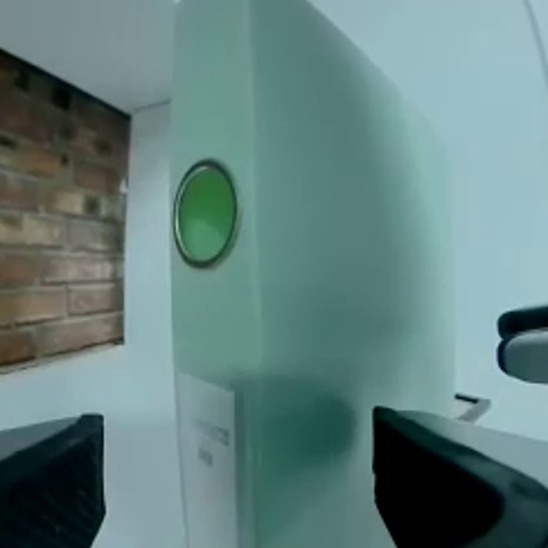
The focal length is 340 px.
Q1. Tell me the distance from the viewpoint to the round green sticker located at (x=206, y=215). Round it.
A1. 0.08 m

